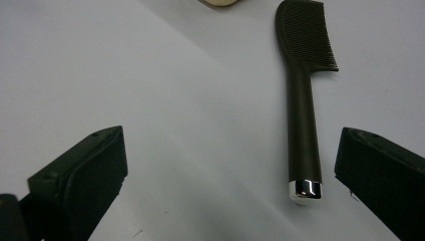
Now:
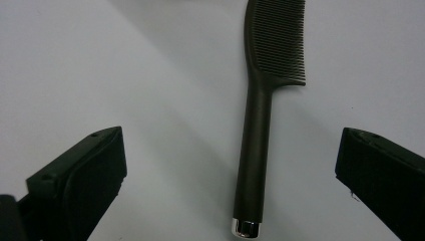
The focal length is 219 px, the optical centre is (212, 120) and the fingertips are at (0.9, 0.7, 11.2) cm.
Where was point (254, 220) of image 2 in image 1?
[313, 179]
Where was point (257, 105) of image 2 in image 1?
[299, 82]
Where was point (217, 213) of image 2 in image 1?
[267, 186]
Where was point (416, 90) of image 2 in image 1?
out of view
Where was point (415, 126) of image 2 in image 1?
out of view
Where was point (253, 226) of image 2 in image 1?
[313, 185]
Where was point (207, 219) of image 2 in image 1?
[258, 192]
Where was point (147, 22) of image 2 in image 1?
[189, 28]
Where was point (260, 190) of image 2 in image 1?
[314, 151]
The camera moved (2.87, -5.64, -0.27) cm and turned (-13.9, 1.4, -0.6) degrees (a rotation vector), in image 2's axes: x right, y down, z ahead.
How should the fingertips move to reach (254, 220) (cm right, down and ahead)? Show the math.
In image 1: (313, 179)
Lens distortion: small
With the camera's turn undone = (313, 179) rotated by (13.9, -1.4, 0.6) degrees = (303, 125)
Parallax in y = 125 - 220 = -95 px
Pixels from centre = 125 - 120 = 5 px
Depth = (focal length · move down - pixels from centre · move ahead) / parallax = (219 · (-5.64) - 5 · (-0.27)) / (-95) = (-1235.16 - (-1.35)) / (-95) = -1233.81 / (-95) = 13.0 cm
Right of the camera = (x - centre x) · depth / focal length = (254 - 212) · 13.0 / 219 = 2.5 cm
Down from the camera = (y - centre y) · depth / focal length = (220 - 120) · 13.0 / 219 = 5.9 cm
From the fingertips = (right, down, depth) - fingertips = (2.5, 5.9, 13.0) - (0.9, 0.7, 11.2) = (1.6, 5.2, 1.8) cm
Between the fingers? no
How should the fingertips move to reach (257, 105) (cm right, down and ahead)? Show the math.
In image 1: (299, 82)
Lens distortion: small
With the camera's turn undone = (299, 82) rotated by (13.9, -1.4, 0.6) degrees = (300, 25)
Parallax in y = 25 - 105 = -80 px
Pixels from centre = 25 - 120 = -95 px
Depth = (focal length · move down - pixels from centre · move ahead) / parallax = (219 · (-5.64) - (-95) · (-0.27)) / (-80) = (-1235.16 - 25.65) / (-80) = -1260.81 / (-80) = 15.8 cm
Right of the camera = (x - centre x) · depth / focal length = (257 - 212) · 15.8 / 219 = 3.2 cm
Down from the camera = (y - centre y) · depth / focal length = (105 - 120) · 15.8 / 219 = -1.1 cm
From the fingertips = (right, down, depth) - fingertips = (3.2, -1.1, 15.8) - (0.9, 0.7, 11.2) = (2.3, -1.8, 4.6) cm
Between the fingers? no
